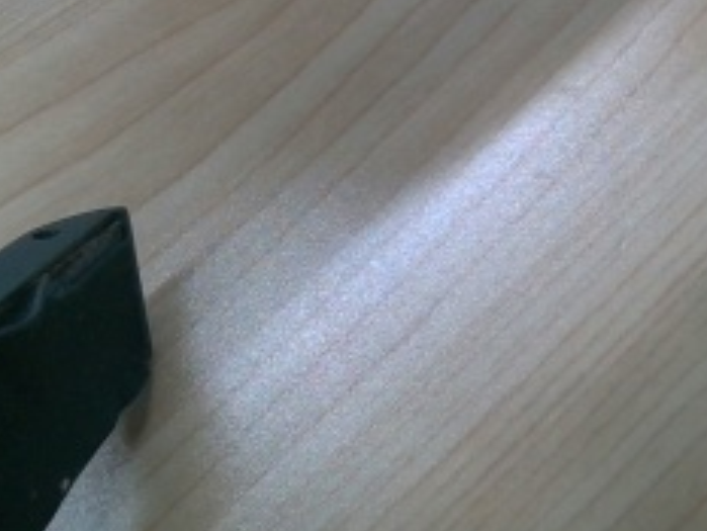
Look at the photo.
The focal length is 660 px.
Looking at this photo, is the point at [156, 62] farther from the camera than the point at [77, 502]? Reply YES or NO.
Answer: YES
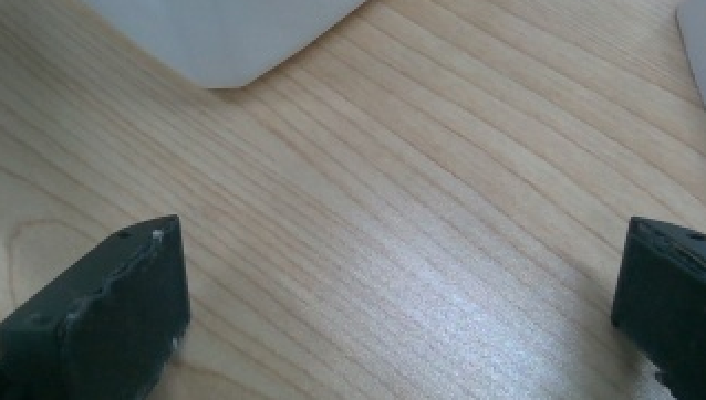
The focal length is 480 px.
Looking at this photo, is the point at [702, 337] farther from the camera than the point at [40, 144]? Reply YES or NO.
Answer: NO
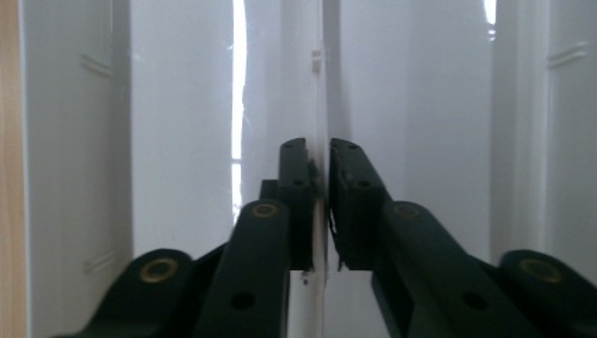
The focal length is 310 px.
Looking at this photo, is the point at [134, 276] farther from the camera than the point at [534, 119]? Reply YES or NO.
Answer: NO
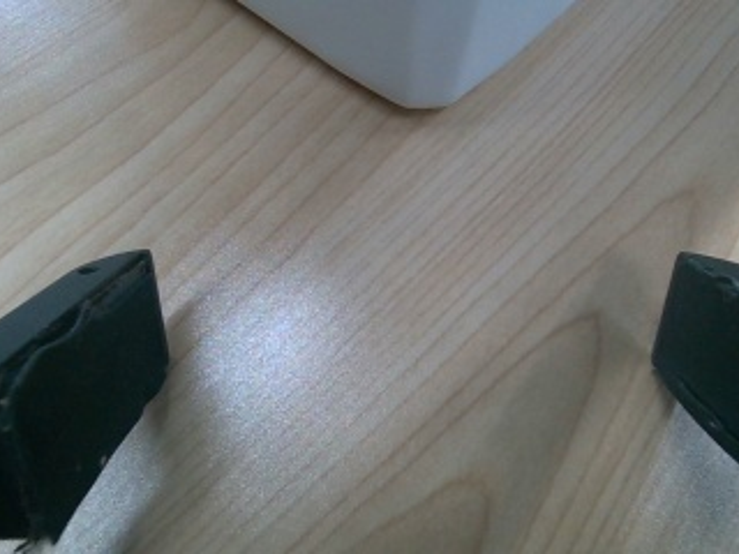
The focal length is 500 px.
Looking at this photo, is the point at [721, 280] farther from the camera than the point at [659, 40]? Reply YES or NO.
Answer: NO
